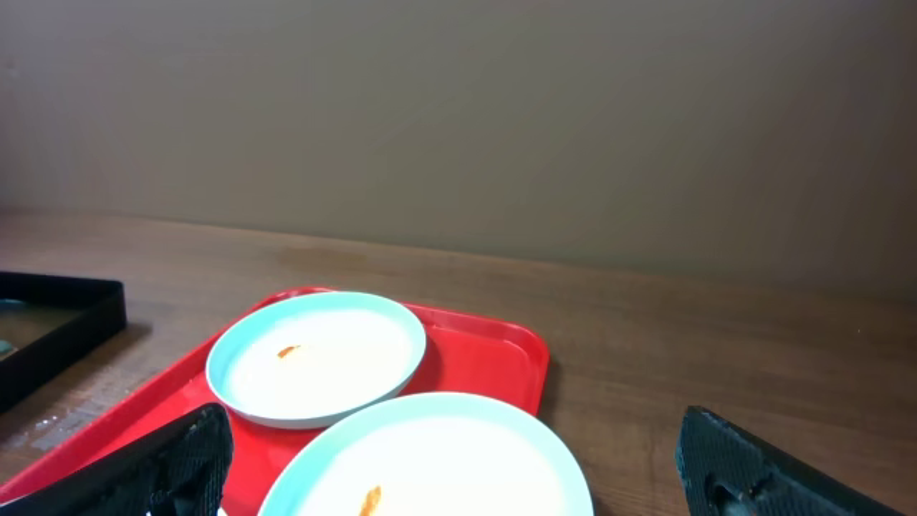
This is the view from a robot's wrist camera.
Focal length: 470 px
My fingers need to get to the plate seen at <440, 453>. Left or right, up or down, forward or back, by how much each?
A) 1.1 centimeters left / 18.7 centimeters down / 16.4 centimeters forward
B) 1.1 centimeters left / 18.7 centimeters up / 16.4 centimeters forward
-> A
